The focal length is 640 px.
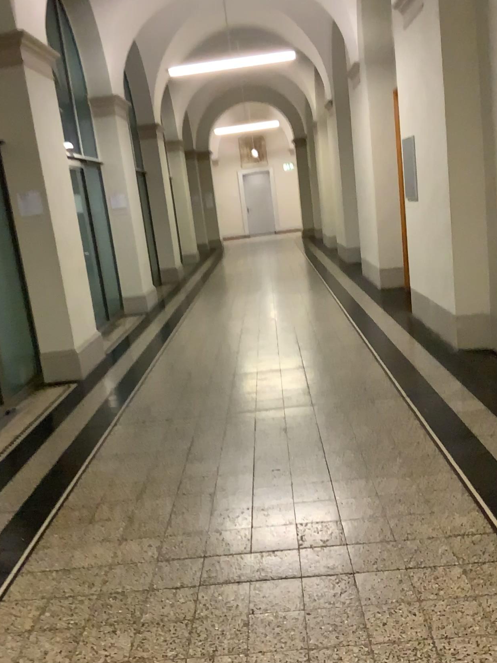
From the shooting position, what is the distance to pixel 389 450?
3.53m

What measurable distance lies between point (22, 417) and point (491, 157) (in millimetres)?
4057

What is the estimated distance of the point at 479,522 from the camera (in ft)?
8.85

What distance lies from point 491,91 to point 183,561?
3937mm

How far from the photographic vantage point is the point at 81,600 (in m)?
2.47

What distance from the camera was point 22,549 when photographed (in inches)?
114

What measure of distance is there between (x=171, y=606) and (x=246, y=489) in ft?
3.16

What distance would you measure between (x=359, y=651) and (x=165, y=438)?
2276 mm

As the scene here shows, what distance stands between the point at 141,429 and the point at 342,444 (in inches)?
56.1

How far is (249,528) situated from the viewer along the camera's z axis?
114 inches

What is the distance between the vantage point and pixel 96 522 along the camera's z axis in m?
3.08

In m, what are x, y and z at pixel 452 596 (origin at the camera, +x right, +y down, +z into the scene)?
(0.72, 0.93, 2.26)

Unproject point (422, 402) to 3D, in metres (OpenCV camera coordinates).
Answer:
(1.14, 0.46, 4.20)

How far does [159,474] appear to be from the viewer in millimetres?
3577

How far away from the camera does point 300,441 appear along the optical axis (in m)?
3.81

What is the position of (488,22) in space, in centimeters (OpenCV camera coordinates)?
(170, -219, 455)

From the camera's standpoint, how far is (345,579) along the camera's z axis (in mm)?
2430
